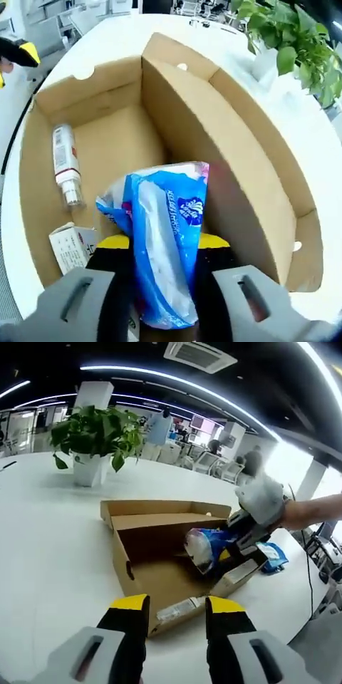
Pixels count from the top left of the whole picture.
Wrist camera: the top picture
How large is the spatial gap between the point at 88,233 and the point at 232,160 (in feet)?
0.470

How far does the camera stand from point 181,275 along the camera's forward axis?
2.57 inches

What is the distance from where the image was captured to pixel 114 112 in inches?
8.25

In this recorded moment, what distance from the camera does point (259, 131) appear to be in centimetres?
20.1

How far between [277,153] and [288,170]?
0.031m

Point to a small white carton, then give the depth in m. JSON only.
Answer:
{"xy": [73, 246], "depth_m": 0.084}

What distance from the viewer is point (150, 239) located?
7.2 centimetres

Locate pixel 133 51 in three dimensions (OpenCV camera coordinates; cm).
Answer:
(-10.0, -33.6, 31.4)

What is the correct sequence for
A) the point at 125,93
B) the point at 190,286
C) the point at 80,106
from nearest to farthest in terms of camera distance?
the point at 190,286, the point at 80,106, the point at 125,93

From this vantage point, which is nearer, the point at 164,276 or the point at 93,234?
the point at 164,276

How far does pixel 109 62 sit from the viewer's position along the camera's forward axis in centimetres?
13.3

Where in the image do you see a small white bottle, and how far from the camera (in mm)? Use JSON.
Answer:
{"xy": [64, 171], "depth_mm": 142}

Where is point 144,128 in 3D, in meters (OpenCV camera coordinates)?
(-0.038, -0.060, 0.205)

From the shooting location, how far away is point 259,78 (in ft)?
1.029

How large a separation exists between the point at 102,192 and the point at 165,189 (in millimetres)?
114

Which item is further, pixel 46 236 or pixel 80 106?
pixel 80 106

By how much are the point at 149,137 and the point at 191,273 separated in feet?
0.568

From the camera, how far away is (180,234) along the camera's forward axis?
73 mm

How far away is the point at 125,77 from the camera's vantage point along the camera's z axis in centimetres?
15.8
